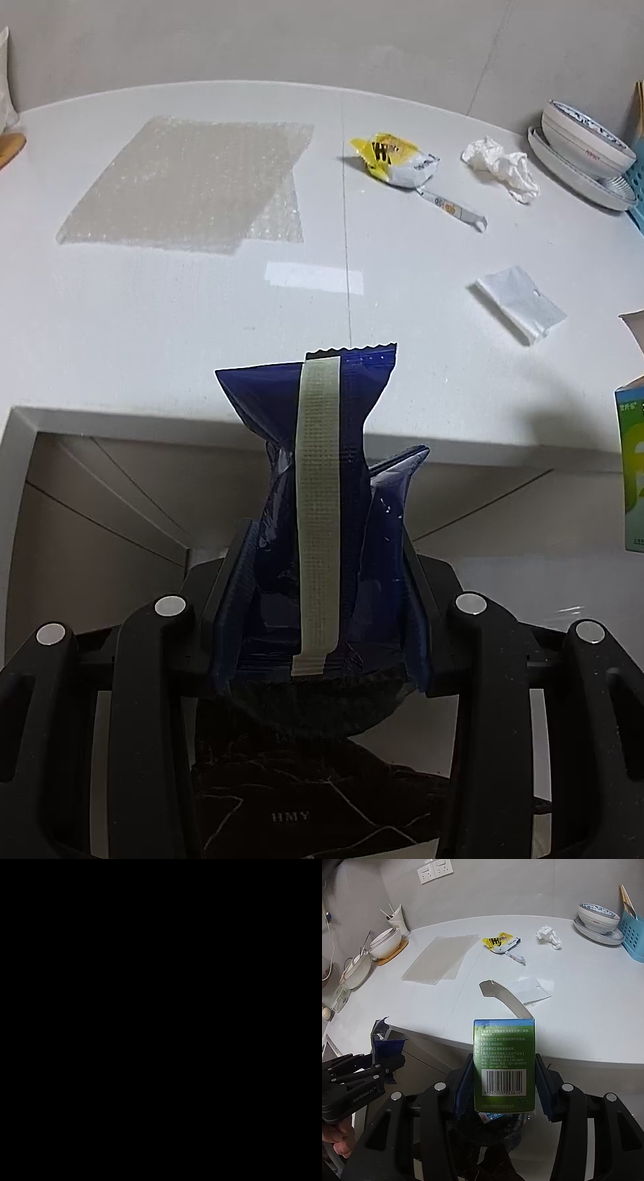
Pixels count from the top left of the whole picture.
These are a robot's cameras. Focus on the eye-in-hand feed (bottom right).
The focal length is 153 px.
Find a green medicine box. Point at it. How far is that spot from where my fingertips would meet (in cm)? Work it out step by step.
Where the fingertips would meet: at (506, 1062), depth ≈ 12.9 cm
Green medicine box: at (504, 1055), depth ≈ 10.9 cm
Forward = object depth − fingertip depth = 10.9 − 12.9 = -2.0 cm
Right of the fingertips ≈ -0.2 cm
Down from the fingertips ≈ -1.2 cm
Distance = √(forward² + right² + down²) = √((-2.0)² + (-0.2)² + (-1.2)²) = 2.3 cm
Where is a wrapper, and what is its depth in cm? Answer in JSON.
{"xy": [386, 1045], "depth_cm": 14.6}
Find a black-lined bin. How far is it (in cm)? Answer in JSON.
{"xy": [499, 1134], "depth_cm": 45.4}
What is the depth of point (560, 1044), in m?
0.232
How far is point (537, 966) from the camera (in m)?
0.330
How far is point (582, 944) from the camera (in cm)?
37.3
